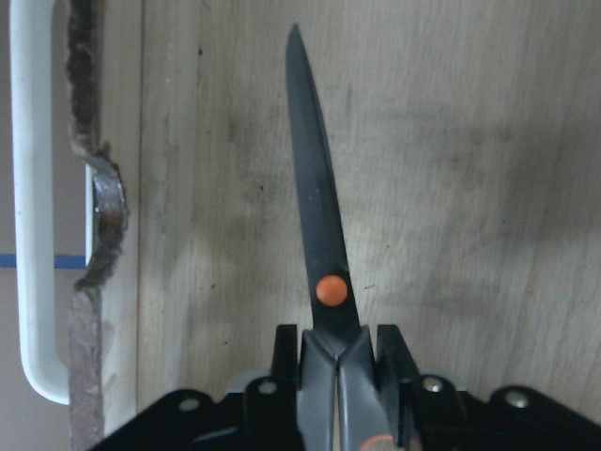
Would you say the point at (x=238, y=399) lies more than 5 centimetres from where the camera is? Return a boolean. true
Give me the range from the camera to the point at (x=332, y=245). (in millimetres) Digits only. 141
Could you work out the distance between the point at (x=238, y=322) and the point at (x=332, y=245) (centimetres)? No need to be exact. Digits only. 8
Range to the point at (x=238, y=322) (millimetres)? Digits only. 196
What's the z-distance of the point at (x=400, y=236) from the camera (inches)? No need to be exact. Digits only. 8
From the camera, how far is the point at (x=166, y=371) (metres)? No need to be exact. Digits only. 0.17
